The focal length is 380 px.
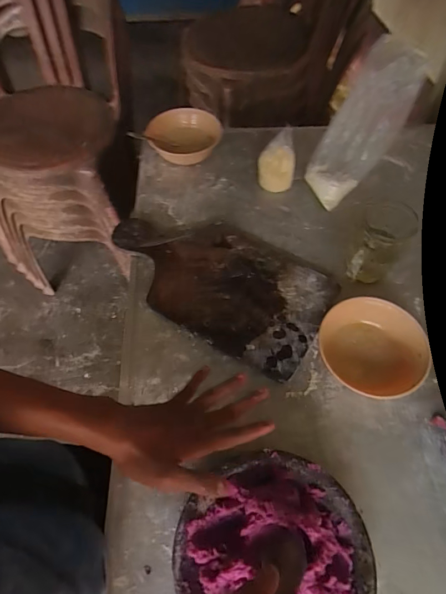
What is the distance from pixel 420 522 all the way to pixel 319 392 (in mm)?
184

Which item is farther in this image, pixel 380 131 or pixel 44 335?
pixel 44 335

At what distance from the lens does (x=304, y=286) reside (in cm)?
60.3

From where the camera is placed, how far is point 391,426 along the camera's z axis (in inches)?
19.91

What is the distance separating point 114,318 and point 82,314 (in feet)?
0.408

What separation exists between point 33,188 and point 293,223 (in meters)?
0.698

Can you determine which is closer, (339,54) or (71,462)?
(71,462)

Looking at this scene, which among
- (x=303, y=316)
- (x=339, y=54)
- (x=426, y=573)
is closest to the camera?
(x=426, y=573)

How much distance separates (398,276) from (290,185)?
0.259 metres

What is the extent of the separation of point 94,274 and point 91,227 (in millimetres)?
456

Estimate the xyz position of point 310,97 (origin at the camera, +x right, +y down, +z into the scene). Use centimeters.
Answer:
(23.7, -54.1, 104.0)

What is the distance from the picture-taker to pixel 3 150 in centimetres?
100.0

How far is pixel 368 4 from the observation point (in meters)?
0.912

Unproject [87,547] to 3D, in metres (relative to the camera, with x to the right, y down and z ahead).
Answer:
(-0.140, 0.260, 0.397)

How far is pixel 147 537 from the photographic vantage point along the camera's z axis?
45.1 centimetres

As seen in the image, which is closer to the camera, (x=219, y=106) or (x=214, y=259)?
(x=214, y=259)

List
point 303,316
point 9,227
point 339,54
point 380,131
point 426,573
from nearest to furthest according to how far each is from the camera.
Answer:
1. point 426,573
2. point 303,316
3. point 380,131
4. point 339,54
5. point 9,227

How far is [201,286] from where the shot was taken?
2.004 feet

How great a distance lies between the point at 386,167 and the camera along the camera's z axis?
2.511 ft

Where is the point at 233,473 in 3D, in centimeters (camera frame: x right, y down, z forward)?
(1.2, 20.2, 43.8)

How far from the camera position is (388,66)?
60.4 centimetres

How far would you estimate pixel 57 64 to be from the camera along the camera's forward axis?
3.760 feet

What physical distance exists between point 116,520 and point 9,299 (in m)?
1.253
